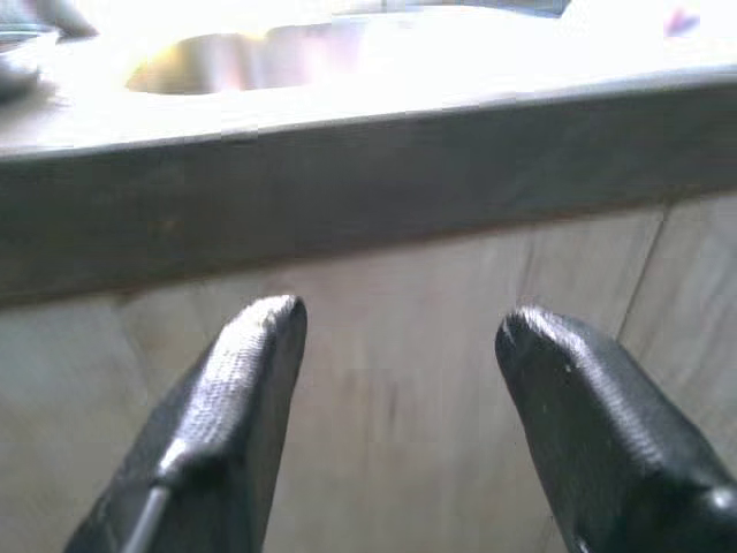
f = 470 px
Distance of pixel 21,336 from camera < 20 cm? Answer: No
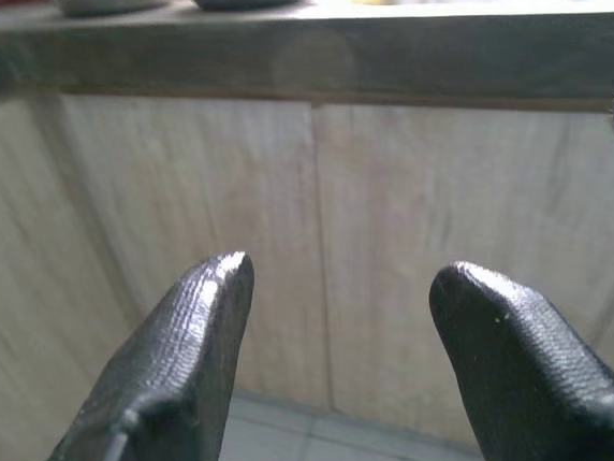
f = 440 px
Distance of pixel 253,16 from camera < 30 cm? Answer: No
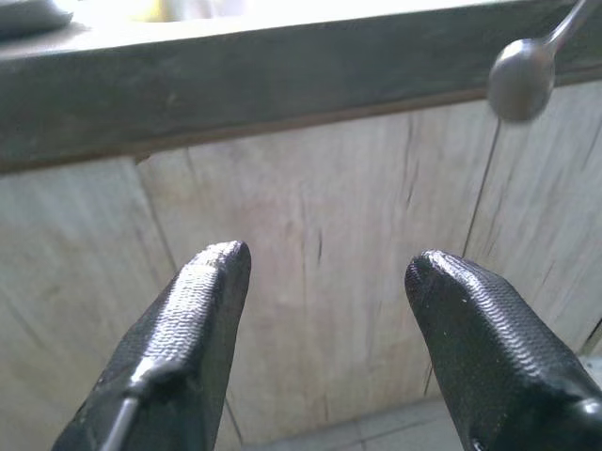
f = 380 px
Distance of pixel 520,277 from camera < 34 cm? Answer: No
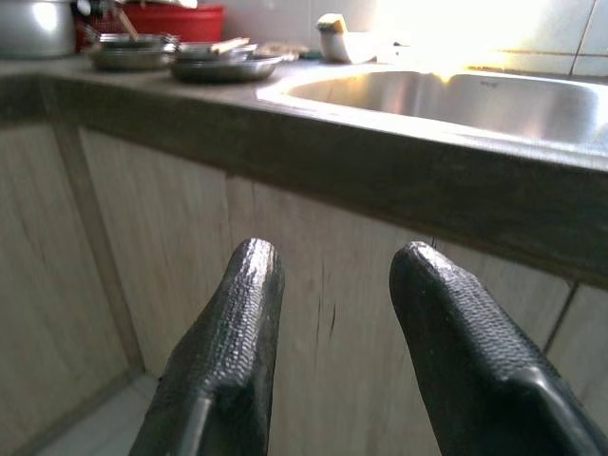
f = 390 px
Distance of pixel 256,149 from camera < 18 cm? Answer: No
